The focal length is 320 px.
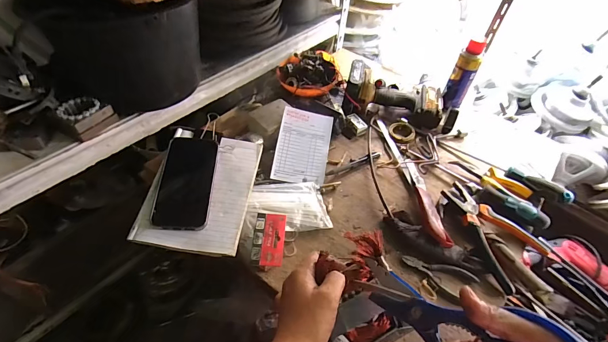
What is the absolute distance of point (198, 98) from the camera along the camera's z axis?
643 millimetres

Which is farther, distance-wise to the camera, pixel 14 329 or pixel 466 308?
pixel 14 329

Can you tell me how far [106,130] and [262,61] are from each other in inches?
14.03

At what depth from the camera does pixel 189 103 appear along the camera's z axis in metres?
0.629

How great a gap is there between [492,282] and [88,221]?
2.388 ft

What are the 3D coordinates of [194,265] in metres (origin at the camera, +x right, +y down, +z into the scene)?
(-0.250, 0.216, 0.745)

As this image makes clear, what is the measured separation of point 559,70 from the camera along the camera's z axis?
82.4 centimetres

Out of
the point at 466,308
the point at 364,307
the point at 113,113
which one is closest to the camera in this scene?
the point at 466,308

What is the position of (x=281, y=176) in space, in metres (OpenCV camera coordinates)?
(-0.041, 0.010, 0.605)

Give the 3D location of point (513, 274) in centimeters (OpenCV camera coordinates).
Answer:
(32.3, 16.0, 50.1)

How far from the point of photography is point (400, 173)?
633 millimetres

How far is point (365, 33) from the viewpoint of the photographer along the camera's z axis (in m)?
0.997

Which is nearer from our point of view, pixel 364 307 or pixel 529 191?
pixel 364 307

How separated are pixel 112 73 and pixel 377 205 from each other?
49.0 cm

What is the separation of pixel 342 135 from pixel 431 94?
0.743ft

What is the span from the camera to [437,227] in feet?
1.713

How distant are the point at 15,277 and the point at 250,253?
1.384 ft

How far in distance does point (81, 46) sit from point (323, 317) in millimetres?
496

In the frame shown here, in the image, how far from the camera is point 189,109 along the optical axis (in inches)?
25.17

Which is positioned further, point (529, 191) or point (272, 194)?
point (529, 191)

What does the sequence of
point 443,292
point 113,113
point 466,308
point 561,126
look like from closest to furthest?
point 466,308
point 443,292
point 113,113
point 561,126

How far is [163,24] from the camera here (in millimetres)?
450

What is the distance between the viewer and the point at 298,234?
53.6 cm
